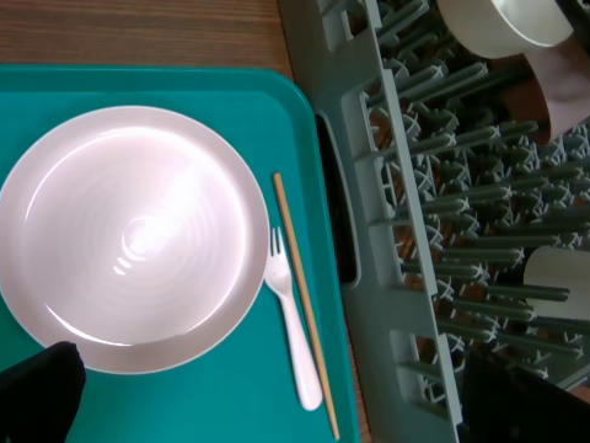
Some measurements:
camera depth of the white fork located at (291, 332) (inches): 13.1
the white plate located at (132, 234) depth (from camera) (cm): 28.4
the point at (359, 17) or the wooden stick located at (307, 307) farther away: wooden stick located at (307, 307)
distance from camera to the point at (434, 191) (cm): 40.2
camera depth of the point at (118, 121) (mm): 275
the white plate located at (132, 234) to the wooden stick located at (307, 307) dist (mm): 156
